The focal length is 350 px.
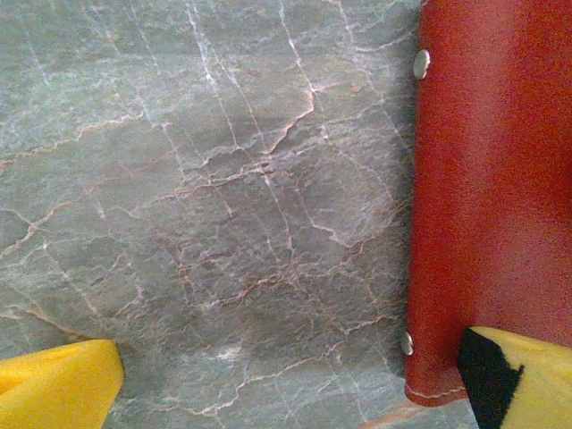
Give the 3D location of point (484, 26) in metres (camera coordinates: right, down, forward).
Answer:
(0.044, -0.041, 0.075)

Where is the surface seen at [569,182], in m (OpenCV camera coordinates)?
(0.073, -0.008, 0.089)

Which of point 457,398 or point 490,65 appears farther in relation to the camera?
point 457,398

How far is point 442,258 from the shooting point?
0.086 meters

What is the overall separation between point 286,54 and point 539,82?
5.9 centimetres

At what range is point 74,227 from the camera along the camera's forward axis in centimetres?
8.8

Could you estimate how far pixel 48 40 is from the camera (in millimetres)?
80

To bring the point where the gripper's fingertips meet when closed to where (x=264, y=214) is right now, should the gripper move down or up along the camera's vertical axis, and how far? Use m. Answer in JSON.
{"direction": "up", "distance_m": 0.035}

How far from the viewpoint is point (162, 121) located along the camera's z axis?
86 millimetres

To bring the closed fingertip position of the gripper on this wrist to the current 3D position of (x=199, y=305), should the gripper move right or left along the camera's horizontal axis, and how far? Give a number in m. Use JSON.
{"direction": "left", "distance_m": 0.023}

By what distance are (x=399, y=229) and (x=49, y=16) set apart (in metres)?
0.100

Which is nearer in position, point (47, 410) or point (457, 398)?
point (47, 410)

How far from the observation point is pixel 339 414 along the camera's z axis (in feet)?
0.341

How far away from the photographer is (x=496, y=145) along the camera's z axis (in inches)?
3.23

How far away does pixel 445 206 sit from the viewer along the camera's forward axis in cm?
8.3

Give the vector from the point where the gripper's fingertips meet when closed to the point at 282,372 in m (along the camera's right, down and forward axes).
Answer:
(-0.001, 0.010, 0.006)

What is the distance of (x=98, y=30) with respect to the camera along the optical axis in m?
0.081

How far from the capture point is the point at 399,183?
0.094 meters

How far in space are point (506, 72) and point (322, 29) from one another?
43mm

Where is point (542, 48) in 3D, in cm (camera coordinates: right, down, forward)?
(5.9, -3.8, 7.9)

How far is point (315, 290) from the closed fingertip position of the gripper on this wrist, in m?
0.017

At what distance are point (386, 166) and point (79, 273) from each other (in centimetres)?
8.4

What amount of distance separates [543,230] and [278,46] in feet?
0.271

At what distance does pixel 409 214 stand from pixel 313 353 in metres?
0.047
